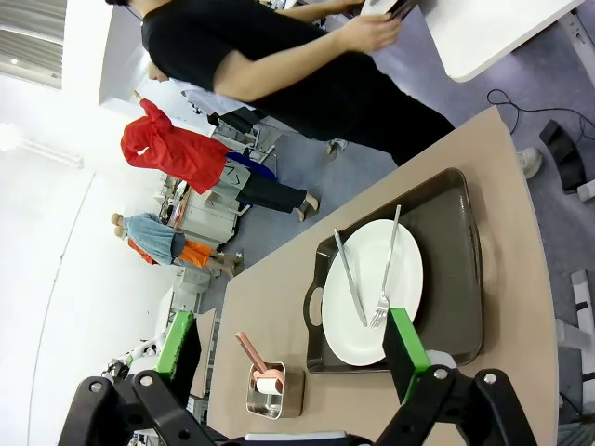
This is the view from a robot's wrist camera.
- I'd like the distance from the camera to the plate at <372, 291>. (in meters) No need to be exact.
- about 0.6 metres
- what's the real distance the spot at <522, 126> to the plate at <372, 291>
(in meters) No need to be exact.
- about 1.3 metres
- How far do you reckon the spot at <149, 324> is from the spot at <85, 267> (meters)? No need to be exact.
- about 1.3 metres
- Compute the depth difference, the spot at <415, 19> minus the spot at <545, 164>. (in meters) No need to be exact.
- about 1.1 metres
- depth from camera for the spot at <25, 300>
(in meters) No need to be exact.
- about 3.5 metres
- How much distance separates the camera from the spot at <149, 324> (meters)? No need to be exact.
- about 4.6 metres
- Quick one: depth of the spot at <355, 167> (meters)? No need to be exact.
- about 2.4 metres
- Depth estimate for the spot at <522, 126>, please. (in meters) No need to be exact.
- about 1.3 metres
